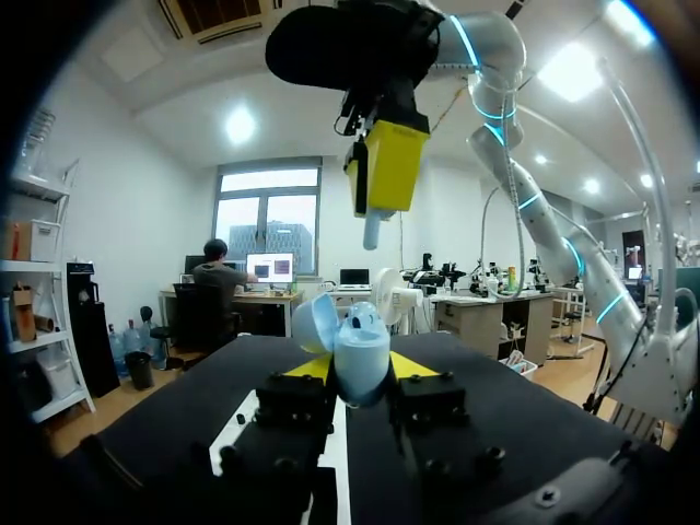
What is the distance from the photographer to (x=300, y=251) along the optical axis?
9.808ft

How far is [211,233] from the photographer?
2911 mm

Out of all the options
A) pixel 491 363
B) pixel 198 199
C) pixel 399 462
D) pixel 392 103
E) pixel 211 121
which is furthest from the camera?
pixel 198 199

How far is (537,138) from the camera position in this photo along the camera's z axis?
176.2 centimetres

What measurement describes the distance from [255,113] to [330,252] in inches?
74.91

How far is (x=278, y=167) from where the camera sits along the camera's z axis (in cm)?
286.1

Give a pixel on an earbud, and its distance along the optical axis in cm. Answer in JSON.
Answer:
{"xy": [373, 231], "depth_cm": 10.5}

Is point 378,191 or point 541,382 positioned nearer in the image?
point 378,191

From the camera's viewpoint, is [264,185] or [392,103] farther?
[264,185]

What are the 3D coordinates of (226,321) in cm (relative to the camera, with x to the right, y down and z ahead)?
(-107.5, 43.3, 159.9)

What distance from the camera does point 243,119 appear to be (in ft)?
5.881

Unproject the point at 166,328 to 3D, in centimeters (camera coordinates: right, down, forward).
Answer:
(-184.3, 58.4, 155.7)

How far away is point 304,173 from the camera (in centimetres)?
297.2

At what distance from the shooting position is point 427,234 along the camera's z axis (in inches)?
114.51

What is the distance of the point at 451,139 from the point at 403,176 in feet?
9.249

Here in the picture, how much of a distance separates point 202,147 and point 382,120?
10.374ft

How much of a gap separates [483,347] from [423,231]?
1.858 metres

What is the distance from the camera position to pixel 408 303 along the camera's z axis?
1.175 m
